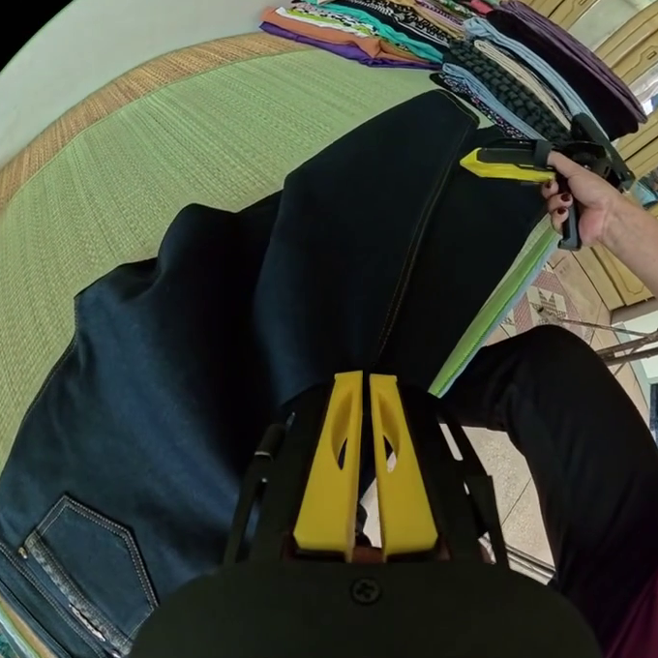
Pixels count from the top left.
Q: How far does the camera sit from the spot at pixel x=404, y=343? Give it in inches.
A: I'd estimate 11.0in.
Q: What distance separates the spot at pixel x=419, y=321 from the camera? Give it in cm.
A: Its depth is about 29.1cm.
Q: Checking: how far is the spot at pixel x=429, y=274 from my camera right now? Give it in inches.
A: It's 12.5in away.
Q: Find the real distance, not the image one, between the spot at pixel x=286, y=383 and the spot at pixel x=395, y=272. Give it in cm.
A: About 17.2cm.
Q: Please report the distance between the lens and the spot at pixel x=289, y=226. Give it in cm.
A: Looks like 30.3cm.
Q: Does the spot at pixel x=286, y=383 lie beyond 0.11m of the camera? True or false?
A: true
